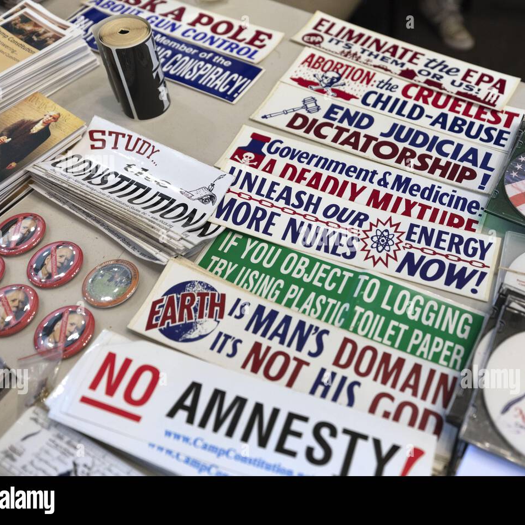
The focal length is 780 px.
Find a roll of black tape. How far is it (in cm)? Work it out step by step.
Pixel: (133, 66)
Edges: (113, 16), (152, 118)
Size in pixels = √((152 - 113)² + (118 - 16)²) = 109 px
True size ≈ 10.0 cm
Distance = focal length · true size / size in pixels = 780 · 10.0 / 109 = 71.6 cm
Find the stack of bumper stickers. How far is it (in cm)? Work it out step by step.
Pixel: (221, 432)
Edges: (64, 380), (430, 461)
Size in pixels = √((430 - 64)² + (461 - 380)²) = 375 px
True size ≈ 27.6 cm
Distance = focal length · true size / size in pixels = 780 · 27.6 / 375 = 57.4 cm
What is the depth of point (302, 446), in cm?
57.1
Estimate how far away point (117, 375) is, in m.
0.596
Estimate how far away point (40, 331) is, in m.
0.633
